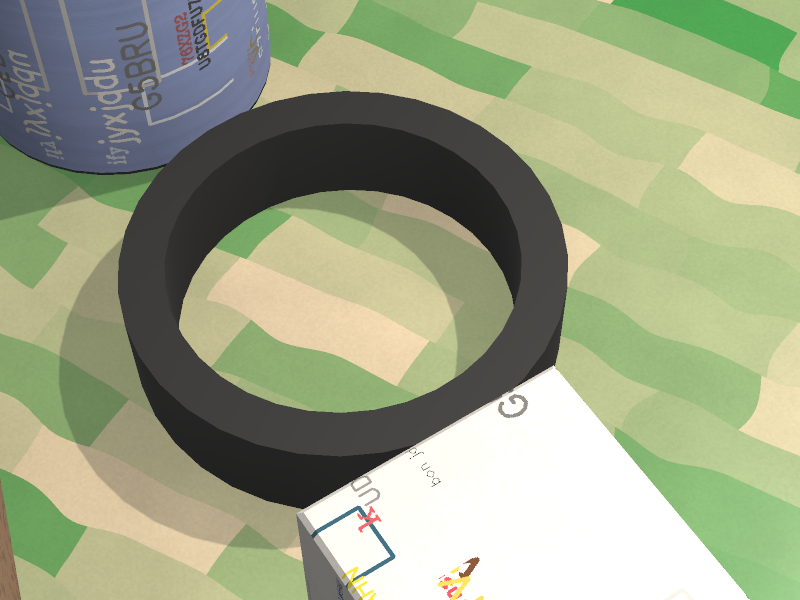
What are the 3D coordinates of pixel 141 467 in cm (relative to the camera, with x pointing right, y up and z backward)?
(-5.5, -3.6, -32.8)

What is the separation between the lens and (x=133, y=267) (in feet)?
1.08

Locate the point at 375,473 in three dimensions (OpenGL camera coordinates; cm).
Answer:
(-0.3, -2.4, -21.6)

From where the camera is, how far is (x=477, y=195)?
1.147 feet

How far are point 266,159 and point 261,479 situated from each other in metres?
0.08

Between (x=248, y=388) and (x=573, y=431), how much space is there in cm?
13.2

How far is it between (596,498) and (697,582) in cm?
1.8

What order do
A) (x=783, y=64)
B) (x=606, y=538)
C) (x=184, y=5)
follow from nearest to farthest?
(x=606, y=538) < (x=184, y=5) < (x=783, y=64)

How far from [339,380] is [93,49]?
0.09 metres

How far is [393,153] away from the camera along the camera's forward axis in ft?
1.17

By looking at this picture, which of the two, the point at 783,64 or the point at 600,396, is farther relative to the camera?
the point at 783,64

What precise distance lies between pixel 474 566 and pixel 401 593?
0.01 m

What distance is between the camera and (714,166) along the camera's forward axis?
37.4 cm

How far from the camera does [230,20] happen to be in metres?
0.35

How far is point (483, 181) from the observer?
0.34 metres

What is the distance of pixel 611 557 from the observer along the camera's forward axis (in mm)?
209

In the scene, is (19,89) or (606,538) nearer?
(606,538)

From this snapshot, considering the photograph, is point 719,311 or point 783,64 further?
point 783,64

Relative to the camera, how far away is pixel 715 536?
0.32 metres

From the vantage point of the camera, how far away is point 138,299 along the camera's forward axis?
0.32m

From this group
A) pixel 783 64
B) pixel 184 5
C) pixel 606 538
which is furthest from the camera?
pixel 783 64

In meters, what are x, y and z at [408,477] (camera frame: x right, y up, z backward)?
(0.001, -0.025, -0.216)

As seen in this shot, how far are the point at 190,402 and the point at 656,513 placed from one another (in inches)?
4.88
